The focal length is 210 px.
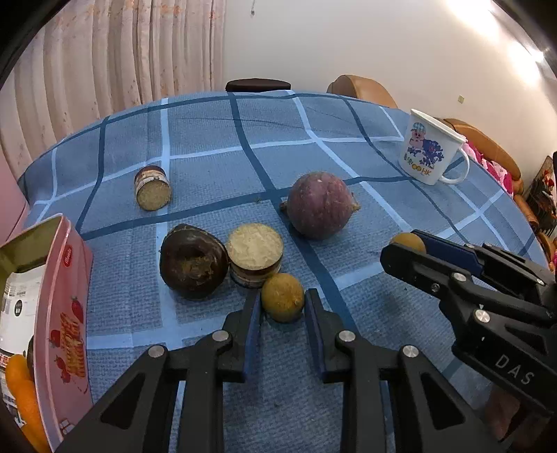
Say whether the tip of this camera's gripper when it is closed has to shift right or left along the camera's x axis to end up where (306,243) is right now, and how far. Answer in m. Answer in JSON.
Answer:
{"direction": "right", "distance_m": 0.020}

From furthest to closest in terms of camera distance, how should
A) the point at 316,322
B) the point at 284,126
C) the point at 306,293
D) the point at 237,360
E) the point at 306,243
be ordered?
the point at 284,126 > the point at 306,243 > the point at 306,293 > the point at 316,322 > the point at 237,360

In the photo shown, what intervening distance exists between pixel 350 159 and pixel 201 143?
19.8cm

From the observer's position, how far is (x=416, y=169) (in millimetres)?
260

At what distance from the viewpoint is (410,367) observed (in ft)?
0.180

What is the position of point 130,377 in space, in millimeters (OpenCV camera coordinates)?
(-51, 46, 48)

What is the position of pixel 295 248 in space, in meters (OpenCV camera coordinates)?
(0.011, 0.006, 0.159)

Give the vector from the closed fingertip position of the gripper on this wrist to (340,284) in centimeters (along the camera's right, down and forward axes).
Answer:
(4.2, -0.5, 1.1)

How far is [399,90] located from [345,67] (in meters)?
0.694

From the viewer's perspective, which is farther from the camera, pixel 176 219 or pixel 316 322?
pixel 176 219

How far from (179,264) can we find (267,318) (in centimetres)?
6.0

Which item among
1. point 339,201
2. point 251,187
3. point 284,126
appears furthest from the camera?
point 284,126

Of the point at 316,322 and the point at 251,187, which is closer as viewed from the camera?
the point at 316,322

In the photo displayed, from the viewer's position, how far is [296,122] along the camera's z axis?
0.958 ft

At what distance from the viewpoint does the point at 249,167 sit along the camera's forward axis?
22.7 cm

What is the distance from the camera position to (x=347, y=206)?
0.470ft

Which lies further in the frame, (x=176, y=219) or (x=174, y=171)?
(x=174, y=171)

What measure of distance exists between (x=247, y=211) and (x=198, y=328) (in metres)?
0.105

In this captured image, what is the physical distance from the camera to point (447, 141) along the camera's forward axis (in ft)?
0.667

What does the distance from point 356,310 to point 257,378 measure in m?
0.076

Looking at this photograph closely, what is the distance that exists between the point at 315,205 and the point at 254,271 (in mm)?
58

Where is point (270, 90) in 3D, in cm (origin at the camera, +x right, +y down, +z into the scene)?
(-9.1, -131.9, 154.5)

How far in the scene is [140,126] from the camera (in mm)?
224

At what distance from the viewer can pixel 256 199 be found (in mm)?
191

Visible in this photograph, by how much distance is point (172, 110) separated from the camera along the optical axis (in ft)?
0.779

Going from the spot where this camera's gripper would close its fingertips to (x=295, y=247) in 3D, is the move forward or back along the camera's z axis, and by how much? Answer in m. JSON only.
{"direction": "forward", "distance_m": 0.029}

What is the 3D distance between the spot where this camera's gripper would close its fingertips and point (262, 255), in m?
0.030
